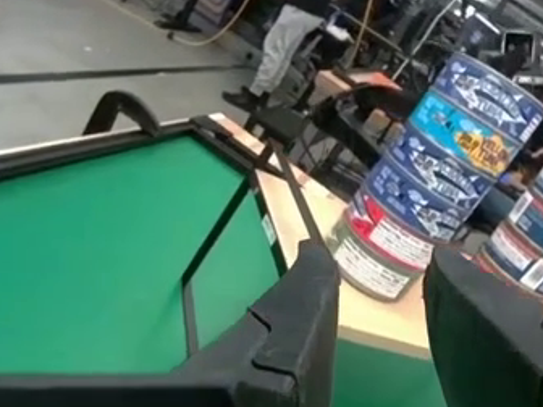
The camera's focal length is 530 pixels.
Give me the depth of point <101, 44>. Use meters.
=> Roughly 3.525 m from the viewpoint.
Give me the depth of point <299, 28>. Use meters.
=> Roughly 3.998 m from the viewpoint.
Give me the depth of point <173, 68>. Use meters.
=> Roughly 3.880 m from the viewpoint.
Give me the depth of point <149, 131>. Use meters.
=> Roughly 0.763 m from the viewpoint.
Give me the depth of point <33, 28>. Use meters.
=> Roughly 3.172 m from the viewpoint.
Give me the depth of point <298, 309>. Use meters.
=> Roughly 0.075 m from the viewpoint.
